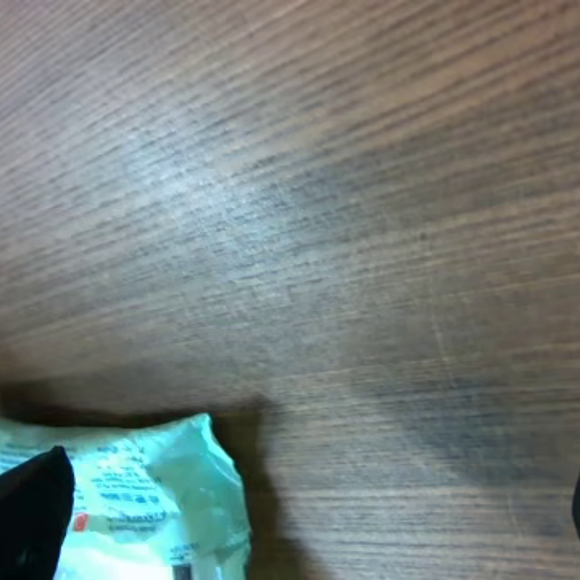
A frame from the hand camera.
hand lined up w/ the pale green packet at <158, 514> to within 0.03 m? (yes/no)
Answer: no
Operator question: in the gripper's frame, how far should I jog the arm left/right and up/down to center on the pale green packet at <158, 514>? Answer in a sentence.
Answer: In the gripper's frame, pointing the fingers straight at the pale green packet at <158, 514> calls for a shift of 0.044 m to the left and 0.042 m down.
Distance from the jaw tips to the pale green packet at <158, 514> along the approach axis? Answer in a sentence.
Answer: Moving straight along its axis, the tool tip reaches the level of the pale green packet at <158, 514> after 0.030 m.
